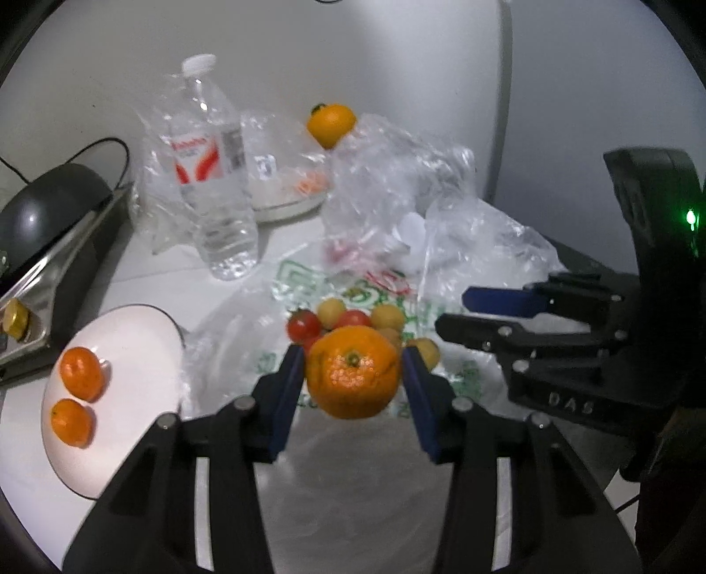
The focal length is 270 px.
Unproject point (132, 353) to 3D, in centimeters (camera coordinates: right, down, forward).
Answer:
(-19.4, 6.1, 17.7)

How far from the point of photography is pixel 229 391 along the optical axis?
5.91 inches

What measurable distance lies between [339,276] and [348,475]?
0.500 feet

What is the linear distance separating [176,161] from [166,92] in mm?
198

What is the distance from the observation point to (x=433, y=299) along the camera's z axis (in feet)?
0.750

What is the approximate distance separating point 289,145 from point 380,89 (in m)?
0.357

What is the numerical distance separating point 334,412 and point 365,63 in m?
0.647

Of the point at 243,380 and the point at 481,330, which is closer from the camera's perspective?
the point at 481,330

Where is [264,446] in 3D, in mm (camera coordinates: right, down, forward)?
(-24, 45, 63)

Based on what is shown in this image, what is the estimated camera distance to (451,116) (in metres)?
0.600

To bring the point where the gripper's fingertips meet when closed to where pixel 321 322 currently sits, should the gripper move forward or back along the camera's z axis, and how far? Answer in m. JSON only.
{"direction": "forward", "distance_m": 0.067}

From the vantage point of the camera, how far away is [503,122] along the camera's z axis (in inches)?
25.47

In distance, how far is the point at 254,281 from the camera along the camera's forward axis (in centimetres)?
20.9

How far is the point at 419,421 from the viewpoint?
82 mm

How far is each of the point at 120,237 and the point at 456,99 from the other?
858 mm

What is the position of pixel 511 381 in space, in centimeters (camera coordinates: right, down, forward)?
(6.4, 3.8, 8.9)

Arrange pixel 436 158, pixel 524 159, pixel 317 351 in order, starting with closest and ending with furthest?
pixel 317 351, pixel 436 158, pixel 524 159

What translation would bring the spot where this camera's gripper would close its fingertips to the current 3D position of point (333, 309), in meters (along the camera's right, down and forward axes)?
(-0.013, -0.016, 0.073)

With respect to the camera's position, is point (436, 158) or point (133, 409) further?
point (436, 158)

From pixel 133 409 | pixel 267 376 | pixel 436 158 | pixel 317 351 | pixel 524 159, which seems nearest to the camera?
pixel 267 376

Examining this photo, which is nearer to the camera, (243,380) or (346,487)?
(346,487)

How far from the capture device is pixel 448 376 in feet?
0.585

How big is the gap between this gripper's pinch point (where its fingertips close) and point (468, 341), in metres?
0.064

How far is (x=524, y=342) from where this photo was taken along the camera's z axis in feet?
0.333

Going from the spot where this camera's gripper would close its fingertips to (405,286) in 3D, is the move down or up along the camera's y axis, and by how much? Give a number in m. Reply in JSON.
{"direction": "up", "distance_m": 0.034}

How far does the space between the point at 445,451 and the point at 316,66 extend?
0.629 meters

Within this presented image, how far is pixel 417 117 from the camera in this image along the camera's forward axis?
1.892ft
